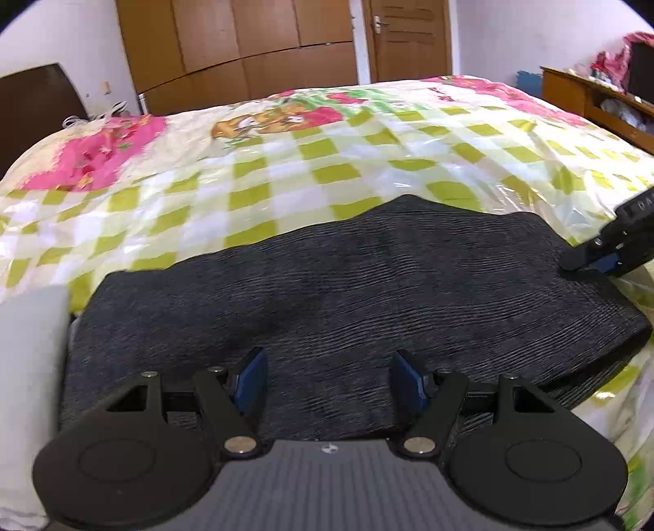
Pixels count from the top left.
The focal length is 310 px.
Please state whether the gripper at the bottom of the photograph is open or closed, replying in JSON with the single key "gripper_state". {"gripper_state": "open"}
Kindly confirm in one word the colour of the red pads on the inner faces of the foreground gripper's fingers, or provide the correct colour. Blue
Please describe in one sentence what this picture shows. A black gripper in the foreground faces a folded dark cloth on a bed with a green and white checked cover, with part of another black device visible at the right and wooden furniture behind.
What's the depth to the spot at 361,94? 0.76 m
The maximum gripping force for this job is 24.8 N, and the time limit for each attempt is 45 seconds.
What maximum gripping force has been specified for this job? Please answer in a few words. 24.8 N
